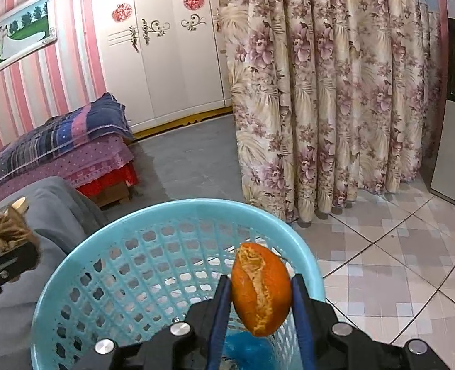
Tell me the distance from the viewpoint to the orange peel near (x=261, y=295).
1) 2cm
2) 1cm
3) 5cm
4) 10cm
4
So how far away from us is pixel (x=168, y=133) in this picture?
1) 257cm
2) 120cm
1
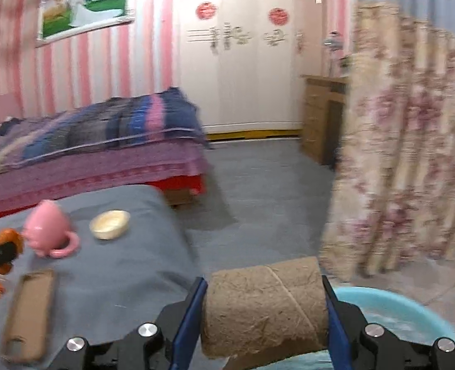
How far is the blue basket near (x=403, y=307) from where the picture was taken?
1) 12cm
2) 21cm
2
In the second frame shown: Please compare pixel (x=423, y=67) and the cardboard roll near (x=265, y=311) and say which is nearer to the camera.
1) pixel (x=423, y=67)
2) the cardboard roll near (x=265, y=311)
2
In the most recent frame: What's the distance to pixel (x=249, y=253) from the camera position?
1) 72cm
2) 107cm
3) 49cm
2
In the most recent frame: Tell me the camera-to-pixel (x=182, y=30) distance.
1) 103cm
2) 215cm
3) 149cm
2
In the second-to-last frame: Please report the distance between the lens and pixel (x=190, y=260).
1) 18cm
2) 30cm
2
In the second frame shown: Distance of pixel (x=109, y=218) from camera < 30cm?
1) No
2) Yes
1
